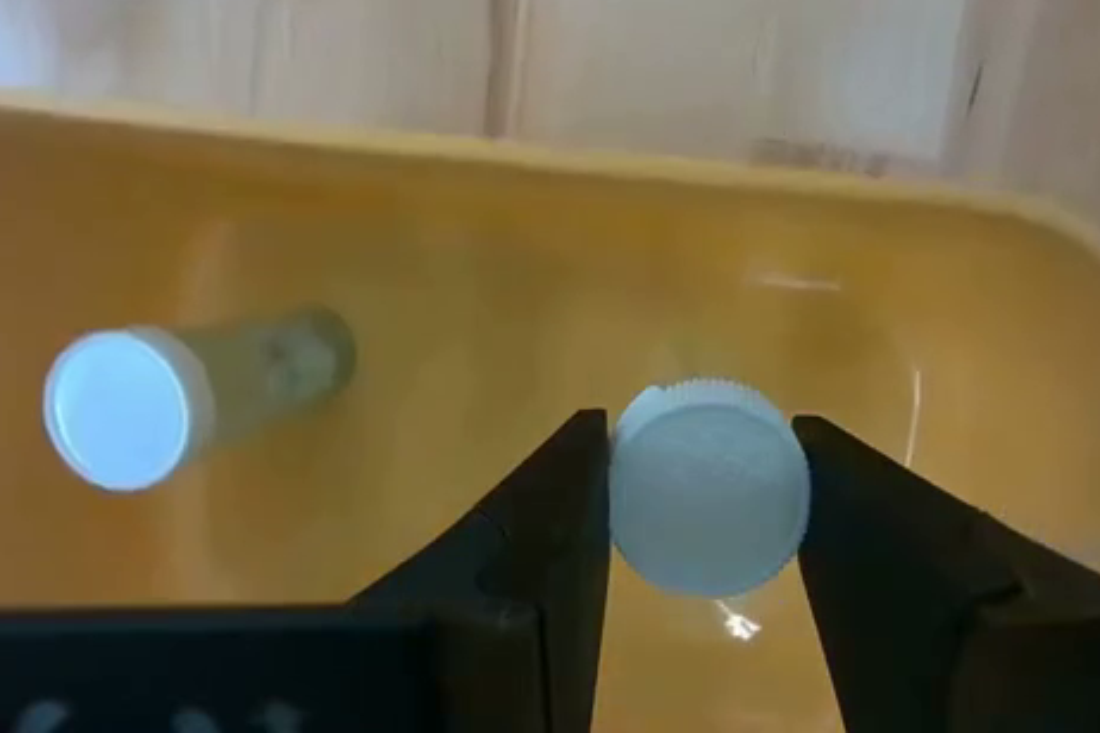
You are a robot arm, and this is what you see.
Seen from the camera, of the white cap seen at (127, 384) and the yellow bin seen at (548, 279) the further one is the yellow bin.
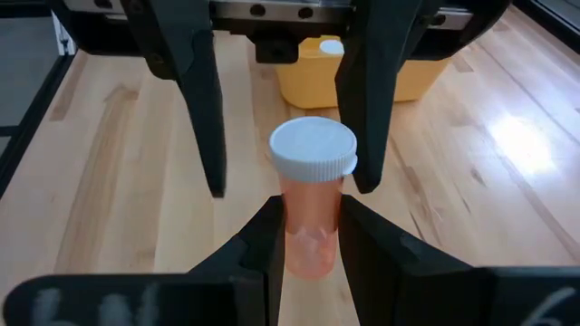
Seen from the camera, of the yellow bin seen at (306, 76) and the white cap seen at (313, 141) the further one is the yellow bin.
